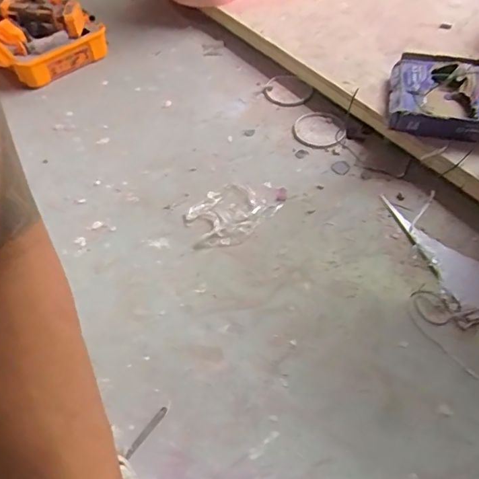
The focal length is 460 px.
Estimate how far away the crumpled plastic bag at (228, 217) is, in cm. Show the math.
Edge pixels: (186, 225), (286, 189)
Physical size ~ 28.1 cm
Size in pixels = sqrt((286 - 186)**2 + (225 - 189)**2) = 106 px
Distance = focal length * physical size / size in pixels = 460 * 28.1 / 106 = 121.9 cm
